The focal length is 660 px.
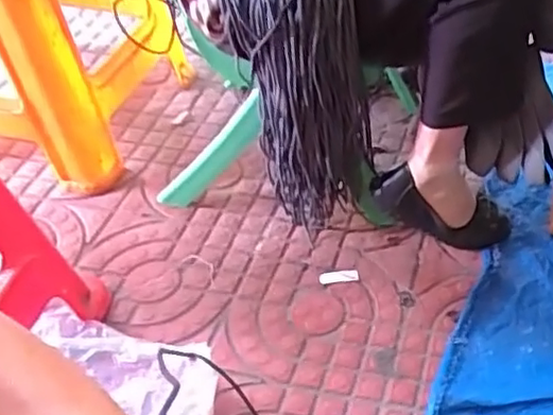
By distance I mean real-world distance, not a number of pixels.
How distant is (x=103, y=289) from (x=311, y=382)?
32.3 cm

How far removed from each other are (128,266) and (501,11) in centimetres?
61.9

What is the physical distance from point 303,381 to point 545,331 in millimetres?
335

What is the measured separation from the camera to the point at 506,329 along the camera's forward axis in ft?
2.79

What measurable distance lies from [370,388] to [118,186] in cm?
52.6

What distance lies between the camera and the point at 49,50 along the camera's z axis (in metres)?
0.99

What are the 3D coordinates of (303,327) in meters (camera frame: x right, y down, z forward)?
(0.038, 0.164, 0.899)

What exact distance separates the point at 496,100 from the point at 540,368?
0.36 meters

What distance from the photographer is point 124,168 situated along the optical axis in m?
1.13

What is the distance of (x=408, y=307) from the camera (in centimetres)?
89.8

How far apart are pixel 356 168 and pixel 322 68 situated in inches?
6.63

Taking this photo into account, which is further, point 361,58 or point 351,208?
point 351,208

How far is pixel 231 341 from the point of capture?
2.892 feet

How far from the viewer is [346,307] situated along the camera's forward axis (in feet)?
3.00

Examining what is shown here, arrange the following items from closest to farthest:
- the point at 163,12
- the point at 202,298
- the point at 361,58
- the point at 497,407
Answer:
1. the point at 497,407
2. the point at 361,58
3. the point at 202,298
4. the point at 163,12

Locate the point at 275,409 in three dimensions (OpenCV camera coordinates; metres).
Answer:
(0.001, 0.250, 0.819)

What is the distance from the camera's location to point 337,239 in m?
1.00

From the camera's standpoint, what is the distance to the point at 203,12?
81.0 centimetres

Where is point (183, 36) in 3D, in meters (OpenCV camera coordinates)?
(-0.150, -0.292, 1.220)

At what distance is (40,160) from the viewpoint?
113.9 cm

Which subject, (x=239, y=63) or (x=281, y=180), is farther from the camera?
(x=281, y=180)

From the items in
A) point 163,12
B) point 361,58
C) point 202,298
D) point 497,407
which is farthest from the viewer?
point 163,12

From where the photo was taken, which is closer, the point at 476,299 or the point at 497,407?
the point at 497,407
